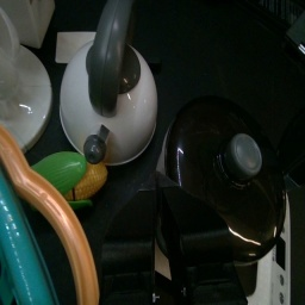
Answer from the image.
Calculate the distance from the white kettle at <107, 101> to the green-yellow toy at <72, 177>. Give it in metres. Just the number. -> 0.063
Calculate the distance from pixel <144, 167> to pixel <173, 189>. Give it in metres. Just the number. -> 0.125
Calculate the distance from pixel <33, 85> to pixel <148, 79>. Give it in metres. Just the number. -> 0.137
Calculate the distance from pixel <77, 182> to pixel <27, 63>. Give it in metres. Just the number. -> 0.140
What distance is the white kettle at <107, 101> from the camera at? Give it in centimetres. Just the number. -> 15.7
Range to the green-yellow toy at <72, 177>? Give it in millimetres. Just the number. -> 172
